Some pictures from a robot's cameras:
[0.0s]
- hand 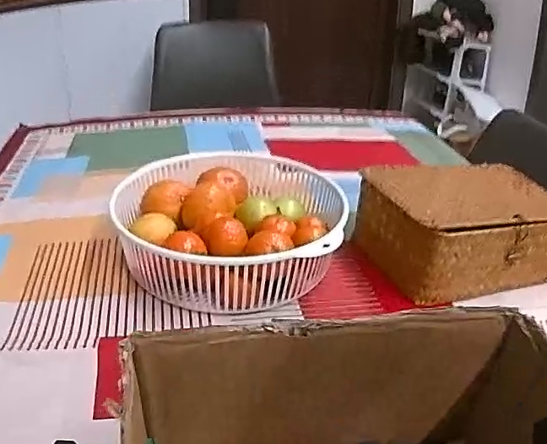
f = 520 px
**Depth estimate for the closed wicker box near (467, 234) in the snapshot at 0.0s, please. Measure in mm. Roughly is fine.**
492 mm

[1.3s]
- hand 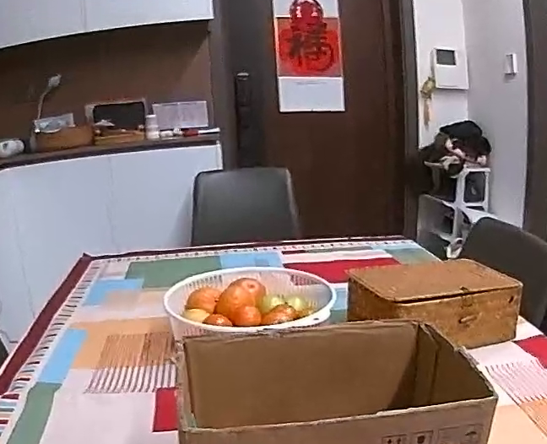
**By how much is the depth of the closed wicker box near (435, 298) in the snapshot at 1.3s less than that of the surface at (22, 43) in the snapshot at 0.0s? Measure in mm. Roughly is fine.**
938 mm

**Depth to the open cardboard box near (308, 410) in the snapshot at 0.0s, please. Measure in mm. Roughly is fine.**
286 mm

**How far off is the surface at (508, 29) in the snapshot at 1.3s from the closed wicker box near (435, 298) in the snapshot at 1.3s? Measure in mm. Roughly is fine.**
1796 mm

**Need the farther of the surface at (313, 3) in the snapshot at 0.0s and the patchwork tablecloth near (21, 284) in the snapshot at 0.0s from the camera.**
the surface at (313, 3) in the snapshot at 0.0s

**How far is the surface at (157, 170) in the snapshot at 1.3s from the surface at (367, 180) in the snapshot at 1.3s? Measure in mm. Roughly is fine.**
1125 mm

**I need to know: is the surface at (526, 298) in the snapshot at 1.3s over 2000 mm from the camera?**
no

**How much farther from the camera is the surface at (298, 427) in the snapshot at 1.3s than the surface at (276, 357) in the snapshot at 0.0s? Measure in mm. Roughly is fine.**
49 mm

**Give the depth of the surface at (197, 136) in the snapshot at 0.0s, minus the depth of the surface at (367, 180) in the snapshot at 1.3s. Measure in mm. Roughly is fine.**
-1720 mm

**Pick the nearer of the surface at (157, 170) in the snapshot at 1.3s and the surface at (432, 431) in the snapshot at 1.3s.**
the surface at (432, 431) in the snapshot at 1.3s

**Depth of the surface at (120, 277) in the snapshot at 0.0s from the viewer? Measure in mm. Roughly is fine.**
534 mm

